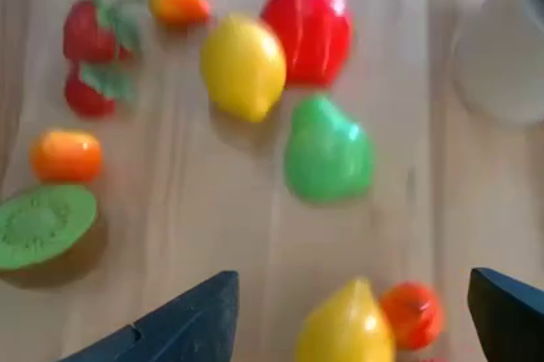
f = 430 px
In the image, the sideways direction away from the red apple for the gripper is right.
For the red apple versus the green pear in the camera frame, the vertical direction is up.
Toward the green pear, the yellow lemon must move in the image in this vertical direction: up.
